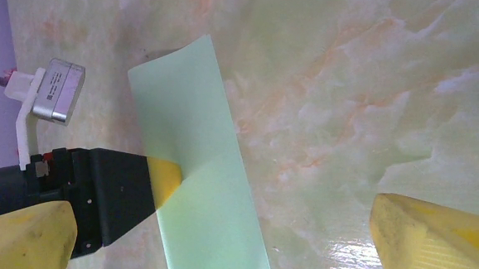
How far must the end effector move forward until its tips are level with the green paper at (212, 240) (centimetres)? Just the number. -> 9.9
